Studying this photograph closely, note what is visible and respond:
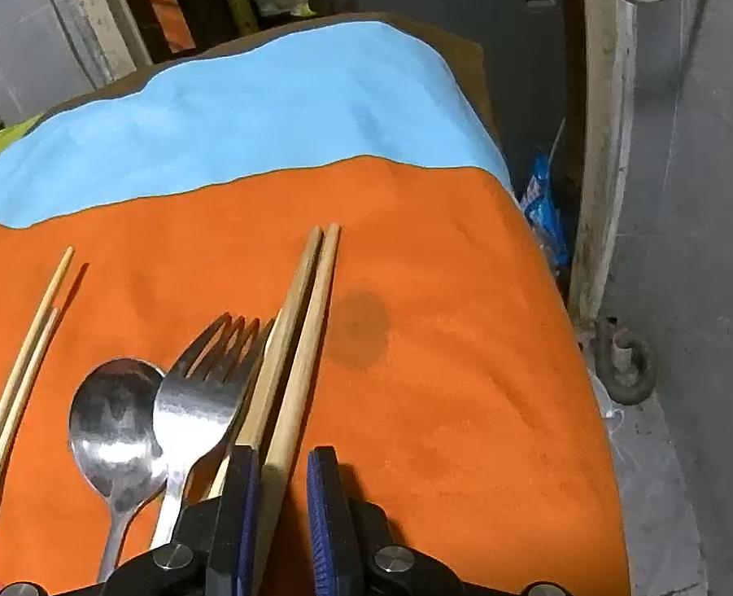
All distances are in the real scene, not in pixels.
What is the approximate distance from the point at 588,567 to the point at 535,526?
0.063 feet

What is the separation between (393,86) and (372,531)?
9.31 inches

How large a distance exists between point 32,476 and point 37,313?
0.261 ft

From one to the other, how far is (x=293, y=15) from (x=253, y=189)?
5.650ft

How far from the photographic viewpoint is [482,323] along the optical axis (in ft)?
0.505

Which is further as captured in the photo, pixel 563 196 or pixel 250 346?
pixel 563 196

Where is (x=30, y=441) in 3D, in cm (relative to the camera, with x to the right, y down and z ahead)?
(-12.0, 5.2, 14.6)

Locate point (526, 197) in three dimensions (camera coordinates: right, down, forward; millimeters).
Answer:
(377, -233, 1108)

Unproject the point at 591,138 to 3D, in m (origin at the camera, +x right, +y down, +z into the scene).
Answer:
(0.400, -0.278, 0.781)

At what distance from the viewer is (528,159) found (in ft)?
3.802

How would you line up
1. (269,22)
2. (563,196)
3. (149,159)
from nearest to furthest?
1. (149,159)
2. (563,196)
3. (269,22)

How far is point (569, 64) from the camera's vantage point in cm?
75.7

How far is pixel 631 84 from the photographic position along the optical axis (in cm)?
65.1

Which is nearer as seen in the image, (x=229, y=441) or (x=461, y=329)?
(x=229, y=441)

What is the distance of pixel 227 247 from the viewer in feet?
0.650

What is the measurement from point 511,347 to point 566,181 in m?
0.925

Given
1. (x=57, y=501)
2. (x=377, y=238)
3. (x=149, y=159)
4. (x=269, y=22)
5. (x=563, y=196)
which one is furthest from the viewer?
(x=269, y=22)

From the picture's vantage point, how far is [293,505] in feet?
0.390

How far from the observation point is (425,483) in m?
0.120

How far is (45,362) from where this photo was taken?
0.172 meters

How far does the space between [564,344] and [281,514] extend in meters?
0.101

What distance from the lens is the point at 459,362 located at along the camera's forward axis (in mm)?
145

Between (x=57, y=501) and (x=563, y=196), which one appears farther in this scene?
(x=563, y=196)
